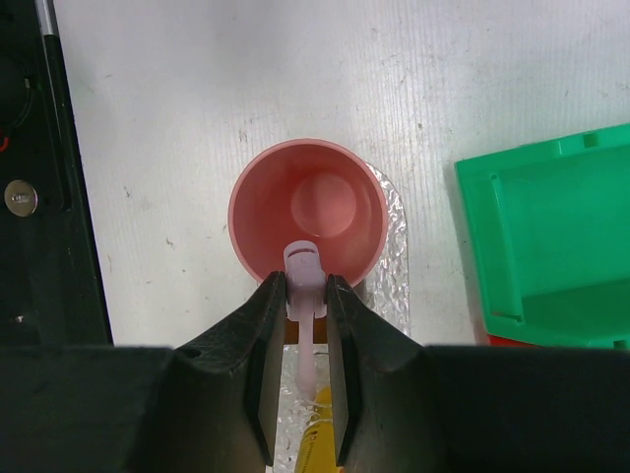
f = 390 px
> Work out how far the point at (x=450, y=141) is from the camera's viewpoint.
277 mm.
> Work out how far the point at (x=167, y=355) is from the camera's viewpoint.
33 mm.
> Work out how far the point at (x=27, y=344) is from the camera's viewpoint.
343 mm.
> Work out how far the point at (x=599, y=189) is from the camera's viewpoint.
268 mm.
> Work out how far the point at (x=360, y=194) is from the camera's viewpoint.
273 mm.
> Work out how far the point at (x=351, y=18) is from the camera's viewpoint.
273 mm.
